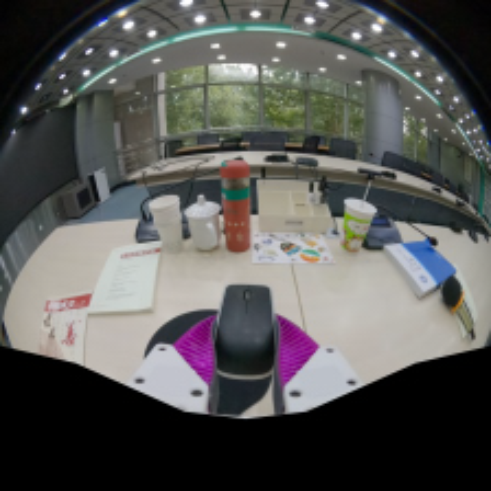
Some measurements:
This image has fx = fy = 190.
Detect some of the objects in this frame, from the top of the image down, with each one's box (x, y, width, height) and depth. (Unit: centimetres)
1. red thermos bottle: [219, 160, 31, 92], 38.7 cm
2. beige storage box: [256, 180, 75, 52], 57.3 cm
3. white lidded mug: [184, 195, 37, 55], 43.7 cm
4. white paper cup: [149, 195, 31, 31], 42.8 cm
5. white lidded mug: [149, 195, 33, 57], 43.0 cm
6. white paper cup: [340, 197, 37, 55], 39.8 cm
7. white paper cup: [156, 217, 26, 37], 46.8 cm
8. sticker sheet: [252, 232, 83, 31], 51.4 cm
9. white paper document: [90, 241, 72, 72], 39.0 cm

